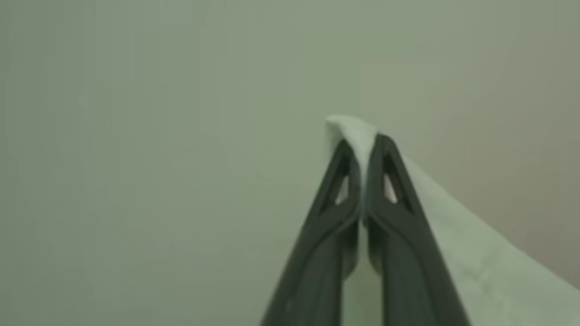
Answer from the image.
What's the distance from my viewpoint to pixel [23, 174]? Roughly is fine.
about 27 cm
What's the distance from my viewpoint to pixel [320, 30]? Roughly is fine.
about 27 cm
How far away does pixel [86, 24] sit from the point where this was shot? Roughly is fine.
about 25 cm
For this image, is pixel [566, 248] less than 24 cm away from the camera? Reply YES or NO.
NO
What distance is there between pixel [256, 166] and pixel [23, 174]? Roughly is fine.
about 13 cm
